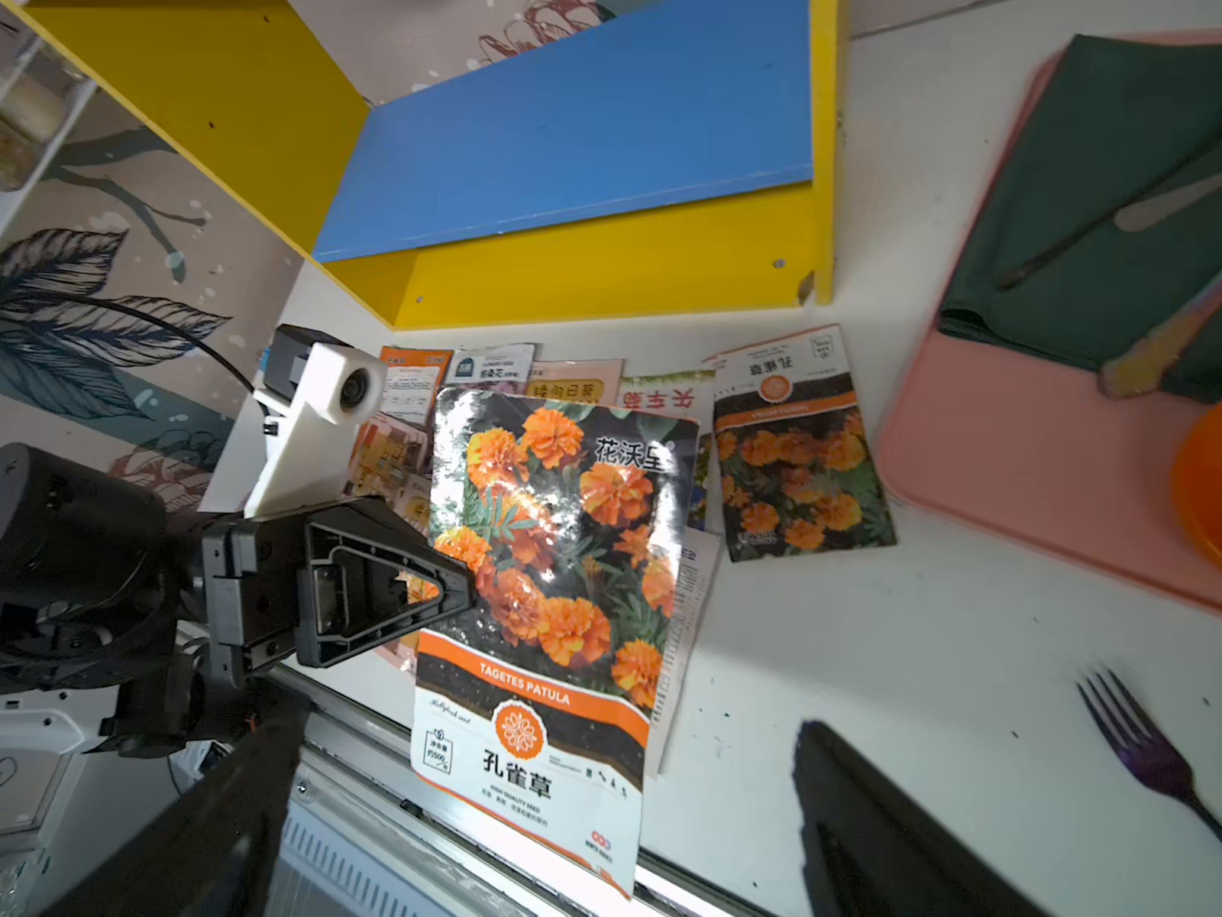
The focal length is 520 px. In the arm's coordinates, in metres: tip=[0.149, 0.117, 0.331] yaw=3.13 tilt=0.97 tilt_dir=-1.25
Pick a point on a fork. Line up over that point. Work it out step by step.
Fork: pixel (1139, 743)
Where the gripper would land: (739, 720)
Error right in the image: about 0.203 m
Error up in the image: about -0.009 m
Image right, in the arm's axes = (cos(yaw), sin(yaw)) = (cos(3.13), sin(3.13)) = (-1.000, 0.012)
Image up, in the arm's axes = (-sin(yaw), cos(yaw)) = (-0.012, -1.000)
Move = error right * image right + error up * image up = 0.203 * (-1.000, 0.012) + (-0.009) * (-0.012, -1.000) = (-0.203, 0.011) m
Target = tip + move = (0.149, 0.117) + (-0.203, 0.011) = (-0.054, 0.128) m
Length of the move = sqrt((-0.203)^2 + 0.011^2) = 0.203 m
Lined up to begin with (within 0.02 m)? 0.203 >= 0.02, so no
